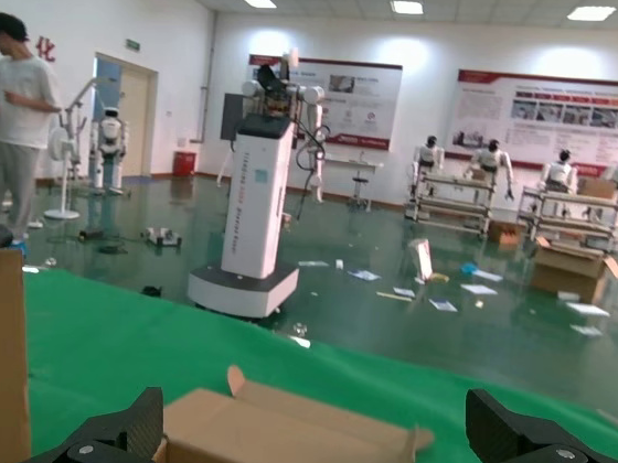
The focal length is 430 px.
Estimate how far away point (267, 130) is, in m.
2.457
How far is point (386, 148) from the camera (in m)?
7.293
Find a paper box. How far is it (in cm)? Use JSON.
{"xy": [568, 269], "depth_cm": 390.7}
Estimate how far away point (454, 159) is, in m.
7.062
